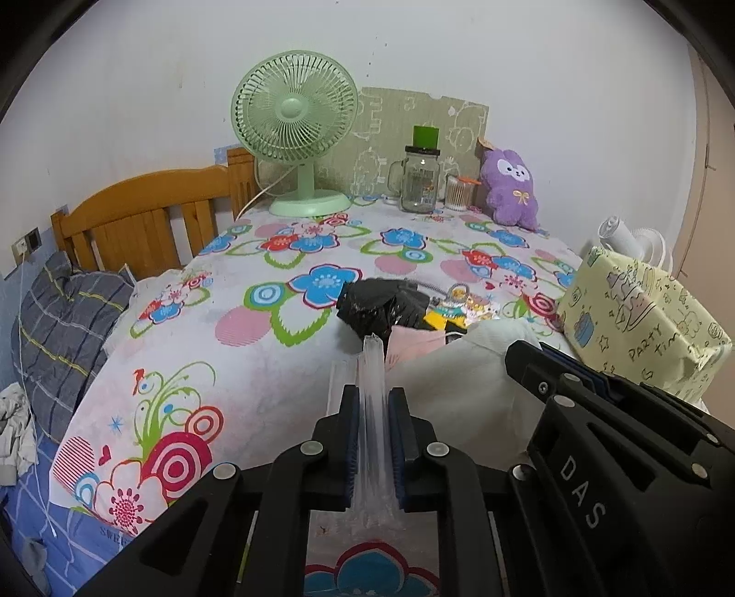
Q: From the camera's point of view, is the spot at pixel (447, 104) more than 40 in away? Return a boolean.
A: false
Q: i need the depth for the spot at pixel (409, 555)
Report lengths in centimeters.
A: 10.6 cm
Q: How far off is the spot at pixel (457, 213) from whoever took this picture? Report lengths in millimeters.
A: 578 mm
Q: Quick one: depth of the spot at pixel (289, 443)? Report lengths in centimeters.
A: 15.8 cm
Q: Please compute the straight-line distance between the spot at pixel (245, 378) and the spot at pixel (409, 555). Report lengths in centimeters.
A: 16.4 cm
